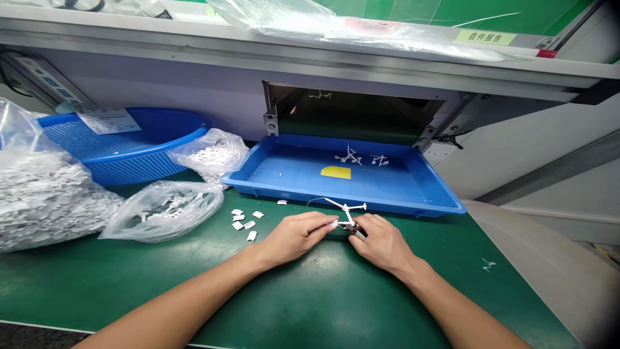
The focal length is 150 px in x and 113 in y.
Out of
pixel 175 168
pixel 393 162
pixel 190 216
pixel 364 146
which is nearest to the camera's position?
pixel 190 216

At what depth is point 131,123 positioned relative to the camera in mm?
523

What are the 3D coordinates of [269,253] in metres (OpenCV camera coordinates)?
(-0.069, 0.153, 0.225)

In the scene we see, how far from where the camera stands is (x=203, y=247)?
299 millimetres

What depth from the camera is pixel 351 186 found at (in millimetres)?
463

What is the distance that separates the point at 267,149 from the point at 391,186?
45.0 cm

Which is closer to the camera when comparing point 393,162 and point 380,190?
point 380,190

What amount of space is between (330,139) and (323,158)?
0.13 m

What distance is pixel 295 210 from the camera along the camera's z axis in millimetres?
387

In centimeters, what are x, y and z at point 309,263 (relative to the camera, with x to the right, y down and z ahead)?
(-1.3, 22.2, 29.0)

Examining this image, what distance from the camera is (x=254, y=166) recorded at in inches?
18.99

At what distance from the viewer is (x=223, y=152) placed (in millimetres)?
421

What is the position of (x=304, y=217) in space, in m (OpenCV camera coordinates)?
(-0.019, 0.095, 0.255)

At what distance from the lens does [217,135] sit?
390mm

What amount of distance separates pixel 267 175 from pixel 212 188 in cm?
14.8

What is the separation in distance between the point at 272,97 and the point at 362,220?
0.59 meters

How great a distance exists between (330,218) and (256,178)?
293 millimetres

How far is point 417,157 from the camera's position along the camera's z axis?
0.55 meters

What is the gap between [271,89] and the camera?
0.52m

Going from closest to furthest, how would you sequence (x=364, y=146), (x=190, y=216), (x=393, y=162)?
(x=190, y=216) < (x=393, y=162) < (x=364, y=146)

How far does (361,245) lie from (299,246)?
0.12 meters

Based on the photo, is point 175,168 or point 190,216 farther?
point 175,168

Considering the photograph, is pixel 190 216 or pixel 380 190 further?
pixel 380 190
